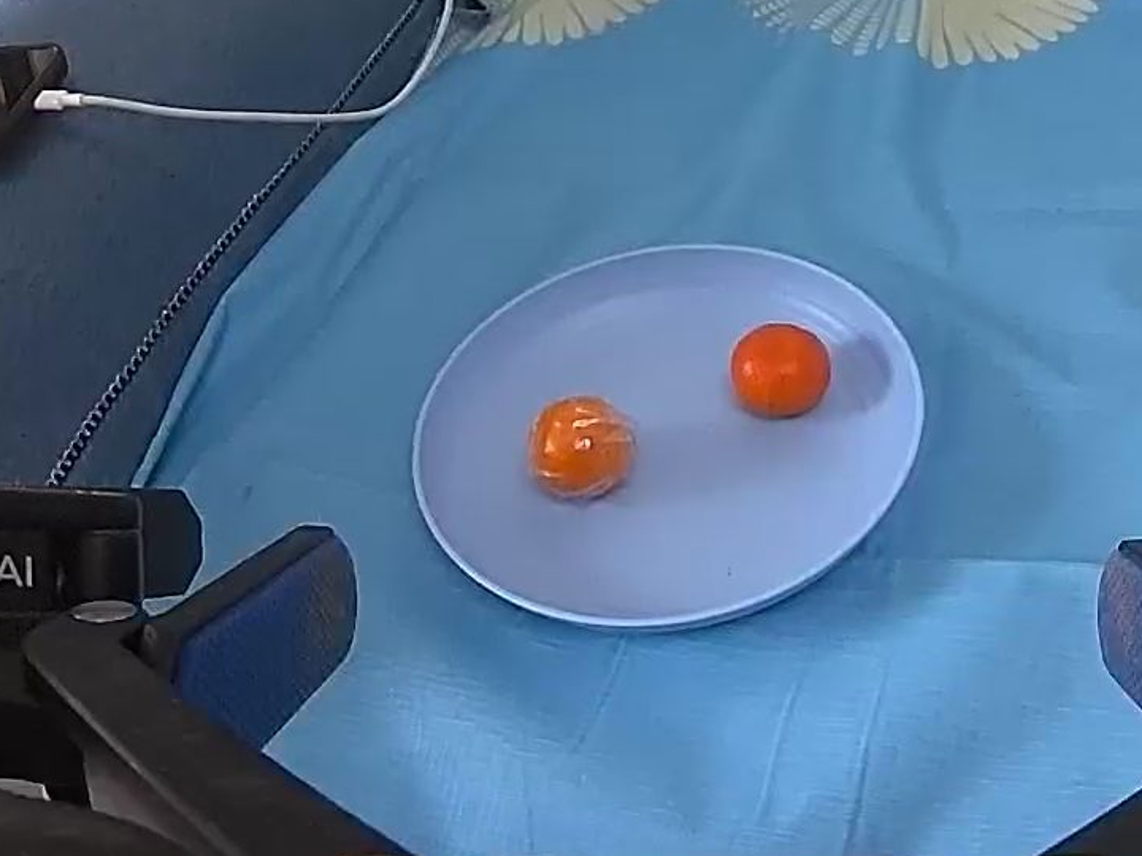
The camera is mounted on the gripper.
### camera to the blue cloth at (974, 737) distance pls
about 0.346 metres

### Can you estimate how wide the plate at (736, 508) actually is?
about 0.192 metres

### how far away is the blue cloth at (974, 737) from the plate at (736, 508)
about 0.126 metres

